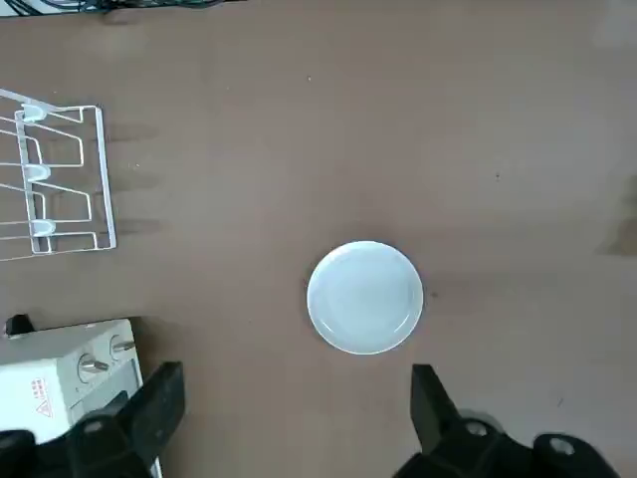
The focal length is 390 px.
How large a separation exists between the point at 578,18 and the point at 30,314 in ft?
3.308

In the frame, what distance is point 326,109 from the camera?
612mm

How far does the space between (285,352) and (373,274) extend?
19.8 centimetres

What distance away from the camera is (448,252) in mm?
628

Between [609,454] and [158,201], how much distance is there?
87.0 cm

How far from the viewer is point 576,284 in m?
0.628

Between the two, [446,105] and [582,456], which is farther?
[446,105]

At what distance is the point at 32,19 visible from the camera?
0.608 m

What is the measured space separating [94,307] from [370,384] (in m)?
0.486

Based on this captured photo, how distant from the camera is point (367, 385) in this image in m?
0.651

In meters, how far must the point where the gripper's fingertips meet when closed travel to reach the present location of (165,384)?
0.053

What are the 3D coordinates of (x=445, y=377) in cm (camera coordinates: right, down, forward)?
(21.1, 22.4, 64.7)

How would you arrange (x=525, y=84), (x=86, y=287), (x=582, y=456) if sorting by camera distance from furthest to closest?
(x=86, y=287), (x=525, y=84), (x=582, y=456)

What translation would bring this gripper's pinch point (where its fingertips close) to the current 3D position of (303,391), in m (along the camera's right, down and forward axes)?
(-0.021, 0.200, 0.498)

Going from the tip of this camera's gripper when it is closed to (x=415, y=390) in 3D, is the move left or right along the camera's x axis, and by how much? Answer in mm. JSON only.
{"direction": "right", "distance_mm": 42}

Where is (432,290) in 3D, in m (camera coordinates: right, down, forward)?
(0.184, 0.075, 0.634)

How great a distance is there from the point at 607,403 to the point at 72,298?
92.1 centimetres

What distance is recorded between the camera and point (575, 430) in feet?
2.136

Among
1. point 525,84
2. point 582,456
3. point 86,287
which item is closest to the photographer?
point 582,456

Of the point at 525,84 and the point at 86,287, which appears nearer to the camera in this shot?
the point at 525,84

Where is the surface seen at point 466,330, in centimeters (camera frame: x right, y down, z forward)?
(24.2, 14.2, 63.9)

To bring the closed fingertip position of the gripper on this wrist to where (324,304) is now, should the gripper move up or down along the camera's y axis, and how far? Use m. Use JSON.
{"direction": "down", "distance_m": 0.046}

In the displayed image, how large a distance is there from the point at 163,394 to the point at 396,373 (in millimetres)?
580

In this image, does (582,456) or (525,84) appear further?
(525,84)

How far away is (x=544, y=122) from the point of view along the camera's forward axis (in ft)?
1.990

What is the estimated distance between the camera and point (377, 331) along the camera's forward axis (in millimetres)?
632

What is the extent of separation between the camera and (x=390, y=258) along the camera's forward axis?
2.027 feet
